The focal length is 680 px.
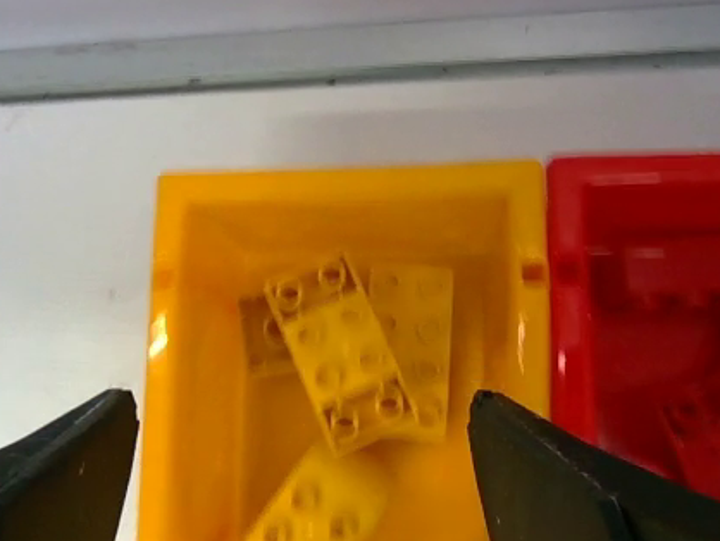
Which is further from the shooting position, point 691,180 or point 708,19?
point 708,19

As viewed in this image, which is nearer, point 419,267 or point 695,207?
point 695,207

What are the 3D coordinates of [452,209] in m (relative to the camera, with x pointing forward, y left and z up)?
(0.219, -0.028, 0.019)

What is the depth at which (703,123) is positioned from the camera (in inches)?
11.50

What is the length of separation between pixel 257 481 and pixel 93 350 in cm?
9.4

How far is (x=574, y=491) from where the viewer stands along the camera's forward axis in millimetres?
92

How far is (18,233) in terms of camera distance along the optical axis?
303 millimetres

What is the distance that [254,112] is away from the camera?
12.12 inches

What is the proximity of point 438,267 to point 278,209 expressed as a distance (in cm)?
7.5

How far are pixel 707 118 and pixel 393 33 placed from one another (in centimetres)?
13.6

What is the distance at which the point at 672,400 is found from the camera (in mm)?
249

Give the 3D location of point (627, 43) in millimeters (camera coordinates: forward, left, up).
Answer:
(305, -113, 96)

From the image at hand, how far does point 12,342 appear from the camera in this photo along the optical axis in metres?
0.292

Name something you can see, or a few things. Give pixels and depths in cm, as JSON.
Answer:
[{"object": "red bin", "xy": [701, 169], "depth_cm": 20.6}, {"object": "yellow bin", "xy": [338, 188], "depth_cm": 21.5}]

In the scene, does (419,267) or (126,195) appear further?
(126,195)

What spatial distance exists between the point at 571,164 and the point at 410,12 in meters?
0.143

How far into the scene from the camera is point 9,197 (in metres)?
0.307

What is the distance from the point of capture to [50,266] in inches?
11.75
